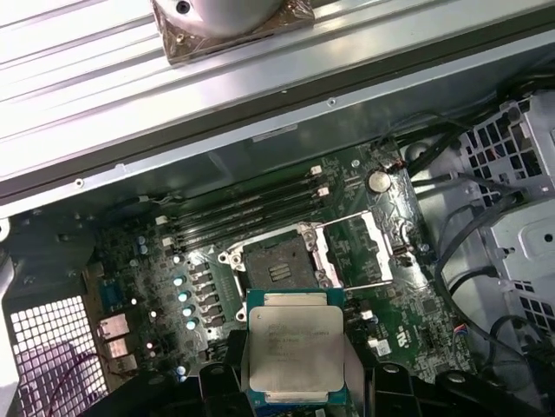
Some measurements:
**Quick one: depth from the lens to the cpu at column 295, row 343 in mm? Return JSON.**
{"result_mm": 155}

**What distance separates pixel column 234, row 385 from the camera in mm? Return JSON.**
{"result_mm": 102}

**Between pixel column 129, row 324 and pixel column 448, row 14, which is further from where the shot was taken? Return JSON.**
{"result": "pixel column 448, row 14"}

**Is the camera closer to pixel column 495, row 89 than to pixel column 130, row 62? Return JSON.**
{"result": true}

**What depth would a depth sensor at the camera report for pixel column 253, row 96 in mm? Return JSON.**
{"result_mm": 354}

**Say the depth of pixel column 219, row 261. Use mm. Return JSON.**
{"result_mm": 321}

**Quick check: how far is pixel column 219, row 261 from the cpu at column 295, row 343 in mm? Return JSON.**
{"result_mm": 177}

